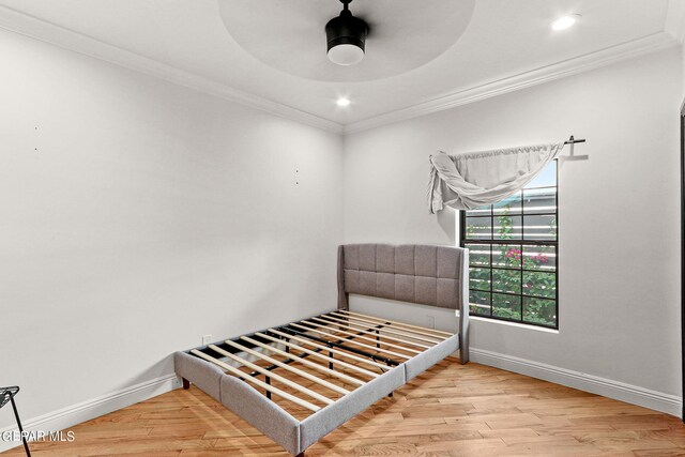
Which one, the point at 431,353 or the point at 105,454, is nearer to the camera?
the point at 105,454

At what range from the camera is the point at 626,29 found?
2.30m

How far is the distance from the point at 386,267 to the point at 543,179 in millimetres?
1720

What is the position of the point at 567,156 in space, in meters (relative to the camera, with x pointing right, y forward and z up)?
(1.82, 2.80, 0.58)

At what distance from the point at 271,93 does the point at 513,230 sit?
2898 mm

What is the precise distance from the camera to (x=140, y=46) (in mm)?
2494

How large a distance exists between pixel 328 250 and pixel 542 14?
9.81 feet

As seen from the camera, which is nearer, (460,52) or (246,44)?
(246,44)

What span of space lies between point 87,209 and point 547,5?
3218mm

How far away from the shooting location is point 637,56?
2.50 meters

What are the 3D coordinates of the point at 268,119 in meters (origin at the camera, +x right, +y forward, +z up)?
(-0.77, 3.59, 1.13)

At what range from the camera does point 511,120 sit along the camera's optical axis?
3.12 metres

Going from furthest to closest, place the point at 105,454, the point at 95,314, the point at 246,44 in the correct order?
the point at 95,314
the point at 105,454
the point at 246,44

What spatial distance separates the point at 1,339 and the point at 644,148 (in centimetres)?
438

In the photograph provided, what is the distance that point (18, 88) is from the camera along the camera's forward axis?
2150 millimetres

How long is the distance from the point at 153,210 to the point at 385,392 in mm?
2198

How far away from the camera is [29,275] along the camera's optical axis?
2.17m

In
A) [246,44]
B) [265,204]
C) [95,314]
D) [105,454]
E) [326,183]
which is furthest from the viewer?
[326,183]

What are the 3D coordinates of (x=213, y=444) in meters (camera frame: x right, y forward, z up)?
(-0.78, 2.11, -1.31)

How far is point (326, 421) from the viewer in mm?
1899

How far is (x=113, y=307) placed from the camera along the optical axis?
252 centimetres

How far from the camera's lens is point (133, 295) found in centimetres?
262

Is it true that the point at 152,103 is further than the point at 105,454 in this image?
Yes
